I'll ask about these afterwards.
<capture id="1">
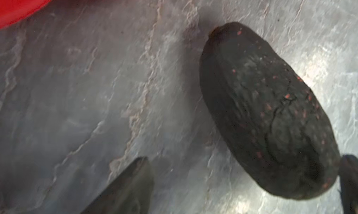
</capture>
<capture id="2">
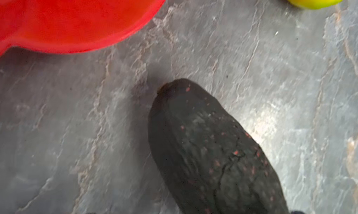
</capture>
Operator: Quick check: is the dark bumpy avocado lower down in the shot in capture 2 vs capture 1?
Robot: yes
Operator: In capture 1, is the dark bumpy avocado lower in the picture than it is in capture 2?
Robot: no
